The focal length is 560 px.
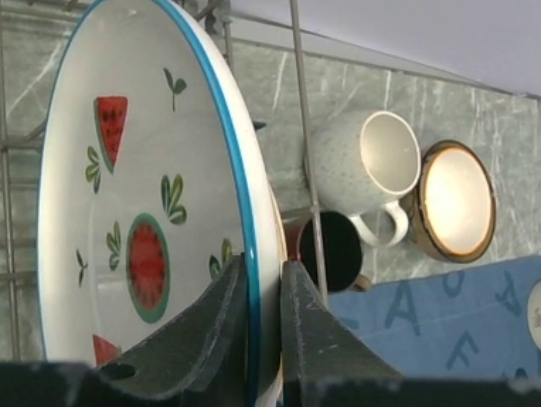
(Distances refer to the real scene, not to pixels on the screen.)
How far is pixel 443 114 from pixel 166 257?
0.543 metres

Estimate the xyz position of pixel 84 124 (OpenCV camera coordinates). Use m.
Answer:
(-0.090, -0.038, 0.271)

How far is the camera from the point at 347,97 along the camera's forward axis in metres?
0.596

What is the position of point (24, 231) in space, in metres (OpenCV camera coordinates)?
(-0.172, 0.020, 0.394)

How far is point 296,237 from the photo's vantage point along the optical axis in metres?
0.429

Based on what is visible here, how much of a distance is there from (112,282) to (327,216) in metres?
0.220

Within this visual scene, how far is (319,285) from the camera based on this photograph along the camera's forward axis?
13.19 inches

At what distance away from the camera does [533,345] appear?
0.716 metres

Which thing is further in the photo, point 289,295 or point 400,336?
point 400,336

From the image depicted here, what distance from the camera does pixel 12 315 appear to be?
1.243 feet

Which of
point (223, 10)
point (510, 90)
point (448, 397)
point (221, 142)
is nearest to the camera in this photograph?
point (448, 397)

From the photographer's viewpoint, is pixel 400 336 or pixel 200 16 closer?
pixel 200 16

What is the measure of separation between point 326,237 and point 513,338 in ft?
1.230

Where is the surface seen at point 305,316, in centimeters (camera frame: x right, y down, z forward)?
(0.6, 2.1, 10.1)

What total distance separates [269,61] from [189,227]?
0.358 m

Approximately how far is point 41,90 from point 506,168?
59.9cm

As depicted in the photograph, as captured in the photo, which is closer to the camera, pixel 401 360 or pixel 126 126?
pixel 126 126

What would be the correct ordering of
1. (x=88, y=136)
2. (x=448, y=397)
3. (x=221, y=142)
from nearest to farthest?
(x=448, y=397), (x=221, y=142), (x=88, y=136)

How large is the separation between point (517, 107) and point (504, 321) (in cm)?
31.4

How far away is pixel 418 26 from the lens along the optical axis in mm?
584

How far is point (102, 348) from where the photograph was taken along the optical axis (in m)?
0.264

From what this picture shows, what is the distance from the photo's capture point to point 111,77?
9.73 inches

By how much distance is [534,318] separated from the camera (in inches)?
28.19
